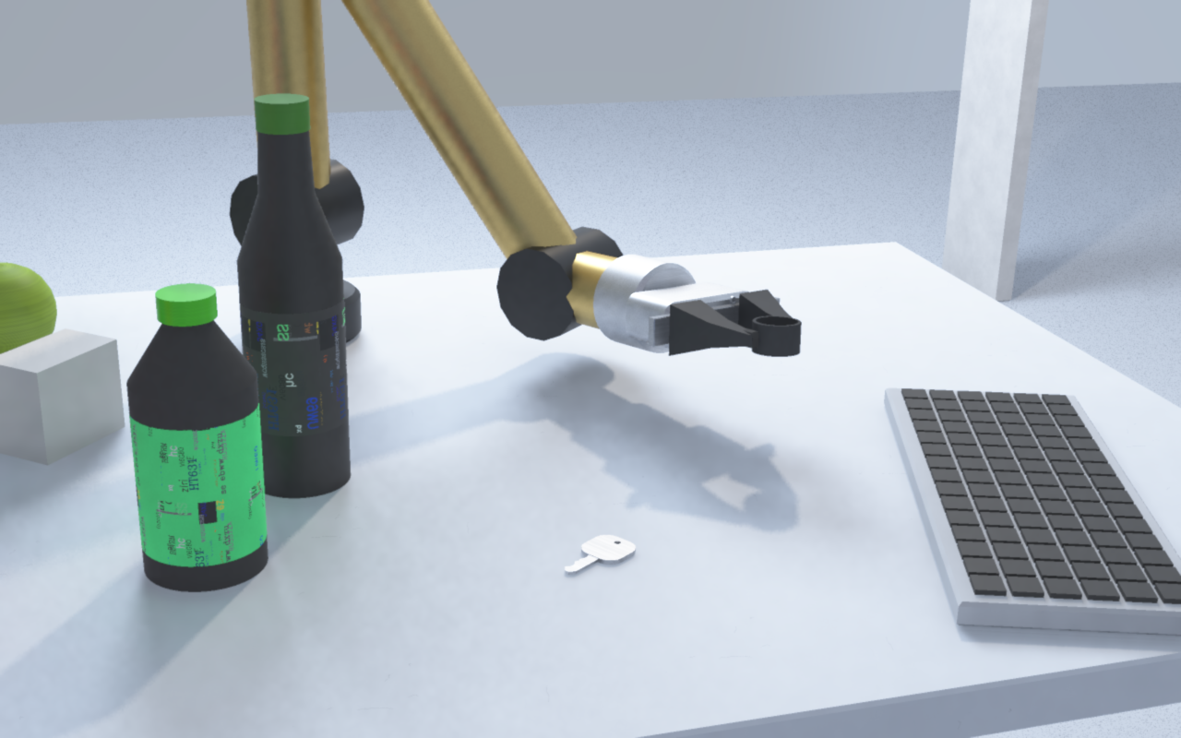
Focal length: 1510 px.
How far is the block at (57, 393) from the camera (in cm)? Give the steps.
True span ≈ 8.1 cm
Endpoints: (52, 333), (64, 456)
Apparent span = √((64 − 52)² + (456 − 333)²) = 124 px
Depth = focal length × true span / apparent span = 1510 × 8.1 / 124 = 98.6 cm
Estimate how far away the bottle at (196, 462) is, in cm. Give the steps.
True span ≈ 16.0 cm
Endpoints: (184, 283), (206, 590)
Apparent span = √((206 − 184)² + (590 − 283)²) = 308 px
Depth = focal length × true span / apparent span = 1510 × 16.0 / 308 = 78.4 cm
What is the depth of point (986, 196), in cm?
343.9
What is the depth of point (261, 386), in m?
0.873
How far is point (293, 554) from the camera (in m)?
0.828
